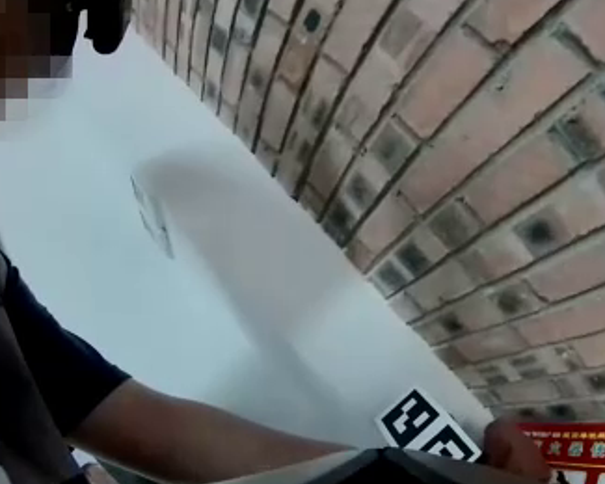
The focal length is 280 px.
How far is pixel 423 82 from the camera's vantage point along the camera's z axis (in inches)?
10.52

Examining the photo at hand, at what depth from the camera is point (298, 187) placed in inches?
19.87

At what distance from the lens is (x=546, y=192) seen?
0.211 meters

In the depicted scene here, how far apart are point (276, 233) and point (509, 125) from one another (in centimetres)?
37.5

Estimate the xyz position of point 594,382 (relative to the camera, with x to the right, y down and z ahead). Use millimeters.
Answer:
(389, 173, 213)

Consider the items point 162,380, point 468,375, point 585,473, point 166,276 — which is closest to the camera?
point 585,473

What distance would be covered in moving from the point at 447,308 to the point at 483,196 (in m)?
0.189

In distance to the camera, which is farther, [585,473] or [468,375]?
[468,375]

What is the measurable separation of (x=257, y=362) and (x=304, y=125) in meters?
0.441

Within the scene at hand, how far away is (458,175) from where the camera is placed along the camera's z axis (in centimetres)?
28.0

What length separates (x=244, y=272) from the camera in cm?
45.5

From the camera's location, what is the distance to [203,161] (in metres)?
0.544

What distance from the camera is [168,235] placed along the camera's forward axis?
1.822 feet

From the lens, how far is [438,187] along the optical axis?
0.306 m

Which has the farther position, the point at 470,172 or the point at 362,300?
the point at 362,300

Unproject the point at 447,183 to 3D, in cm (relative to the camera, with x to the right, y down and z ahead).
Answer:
(15.9, -7.3, 29.5)

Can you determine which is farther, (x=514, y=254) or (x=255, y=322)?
(x=255, y=322)

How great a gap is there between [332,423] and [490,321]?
0.398m

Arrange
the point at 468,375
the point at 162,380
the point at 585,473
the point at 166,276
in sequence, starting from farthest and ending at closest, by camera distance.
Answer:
the point at 166,276 → the point at 162,380 → the point at 468,375 → the point at 585,473

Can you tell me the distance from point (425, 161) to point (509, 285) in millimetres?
184

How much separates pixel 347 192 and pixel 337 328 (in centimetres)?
21.2

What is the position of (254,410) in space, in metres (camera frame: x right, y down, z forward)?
(-0.112, 0.322, 0.503)

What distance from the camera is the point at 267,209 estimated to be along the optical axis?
1.697 ft
